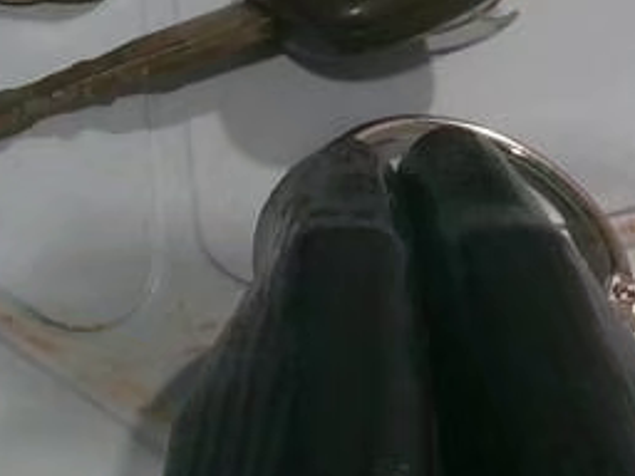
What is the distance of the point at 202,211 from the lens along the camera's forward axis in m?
0.122

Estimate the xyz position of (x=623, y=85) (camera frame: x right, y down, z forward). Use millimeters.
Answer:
(44, -22, 146)

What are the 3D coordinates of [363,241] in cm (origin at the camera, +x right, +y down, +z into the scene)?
(0.3, 0.0, 7.4)

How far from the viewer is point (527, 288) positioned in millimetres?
70

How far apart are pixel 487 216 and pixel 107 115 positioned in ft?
0.219

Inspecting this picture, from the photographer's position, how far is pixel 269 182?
12.6cm

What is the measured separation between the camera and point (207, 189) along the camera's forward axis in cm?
12.4

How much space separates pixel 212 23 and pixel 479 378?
78 millimetres

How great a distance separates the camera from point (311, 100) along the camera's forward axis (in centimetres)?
13.6

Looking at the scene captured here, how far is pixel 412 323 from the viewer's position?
72 mm

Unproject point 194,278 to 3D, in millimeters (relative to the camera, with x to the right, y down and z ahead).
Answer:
(-14, 4, 116)

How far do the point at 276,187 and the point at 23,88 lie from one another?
0.035 metres

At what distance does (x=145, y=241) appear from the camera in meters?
0.118

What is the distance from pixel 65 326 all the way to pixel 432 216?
4.8cm

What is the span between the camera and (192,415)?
0.242ft

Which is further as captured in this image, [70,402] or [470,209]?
[70,402]

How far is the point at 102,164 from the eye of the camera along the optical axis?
0.406 ft

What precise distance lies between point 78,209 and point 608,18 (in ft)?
0.285

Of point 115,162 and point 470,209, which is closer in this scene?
point 470,209

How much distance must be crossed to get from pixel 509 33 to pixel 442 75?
0.050 feet
